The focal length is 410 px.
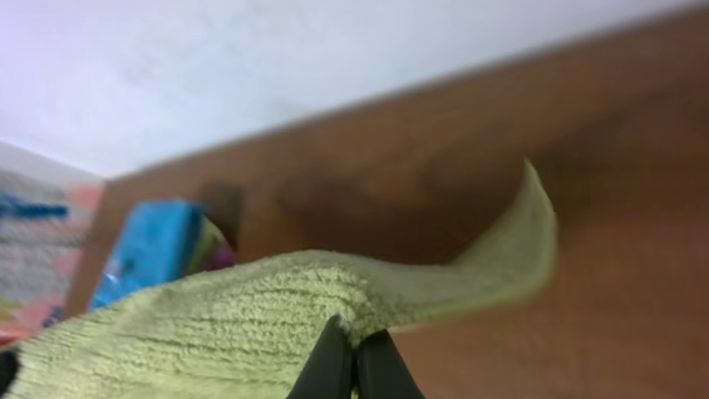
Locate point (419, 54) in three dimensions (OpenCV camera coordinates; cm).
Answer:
(6.3, -14.1, 39.4)

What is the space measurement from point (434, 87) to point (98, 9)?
0.380 m

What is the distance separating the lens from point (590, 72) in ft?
1.040

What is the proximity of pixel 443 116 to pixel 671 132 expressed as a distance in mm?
178

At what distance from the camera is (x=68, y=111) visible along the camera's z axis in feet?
2.338

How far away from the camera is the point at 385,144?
1.393ft

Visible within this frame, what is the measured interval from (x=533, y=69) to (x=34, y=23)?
57.7 centimetres

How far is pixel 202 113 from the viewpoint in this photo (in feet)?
1.924

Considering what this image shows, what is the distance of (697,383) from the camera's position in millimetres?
227

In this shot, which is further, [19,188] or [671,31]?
[19,188]

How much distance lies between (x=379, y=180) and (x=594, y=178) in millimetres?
191

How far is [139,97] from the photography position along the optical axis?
0.604 m

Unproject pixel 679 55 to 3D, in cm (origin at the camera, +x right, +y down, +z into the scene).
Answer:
(22.6, -10.0, 28.2)

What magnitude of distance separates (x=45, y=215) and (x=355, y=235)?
983mm

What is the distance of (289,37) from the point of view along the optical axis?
415 mm

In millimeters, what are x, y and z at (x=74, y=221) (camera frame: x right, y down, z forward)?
(-735, 58, 1052)

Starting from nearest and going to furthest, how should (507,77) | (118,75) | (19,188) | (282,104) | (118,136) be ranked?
(507,77) → (282,104) → (118,75) → (118,136) → (19,188)

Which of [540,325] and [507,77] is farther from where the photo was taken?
[507,77]

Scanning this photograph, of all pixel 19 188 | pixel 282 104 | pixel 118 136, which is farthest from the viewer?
pixel 19 188

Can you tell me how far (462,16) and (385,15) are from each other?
6.7cm

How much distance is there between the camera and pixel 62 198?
1.034 m

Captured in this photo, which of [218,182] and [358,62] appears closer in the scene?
[358,62]

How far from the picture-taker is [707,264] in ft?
0.788
